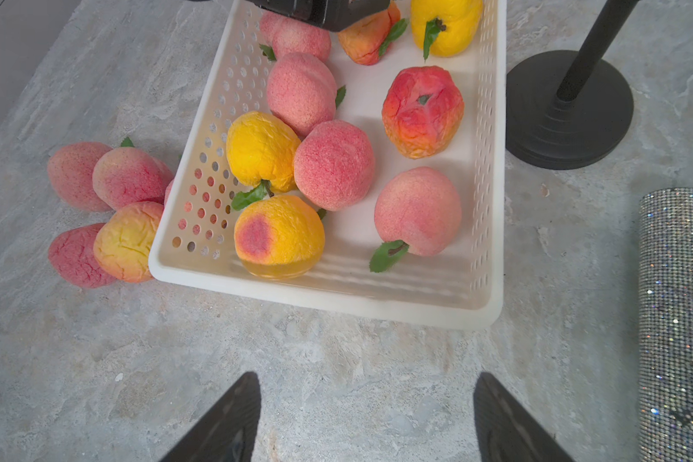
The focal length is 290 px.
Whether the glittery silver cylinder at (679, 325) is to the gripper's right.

Yes.

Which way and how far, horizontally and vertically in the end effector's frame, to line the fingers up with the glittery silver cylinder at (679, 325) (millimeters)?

The in-plane displacement from the gripper axis to the glittery silver cylinder at (679, 325) amounts to 199 millimeters right and 51 millimeters down.

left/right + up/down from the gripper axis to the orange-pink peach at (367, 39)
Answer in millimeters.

To line the gripper up with the orange-pink peach at (367, 39) in its own frame, it should move 1 millimeter left and 108 millimeters up.

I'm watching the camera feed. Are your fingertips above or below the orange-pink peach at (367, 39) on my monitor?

The fingertips appear below the orange-pink peach at (367, 39) in the shot.

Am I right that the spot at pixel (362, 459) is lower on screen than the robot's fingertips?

Yes.

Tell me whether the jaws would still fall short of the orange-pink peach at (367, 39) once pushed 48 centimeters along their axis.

No.

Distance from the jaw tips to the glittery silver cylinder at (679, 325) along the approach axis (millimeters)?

Along the gripper's pointing direction, the glittery silver cylinder at (679, 325) lies ahead of the fingertips by 75 millimeters.

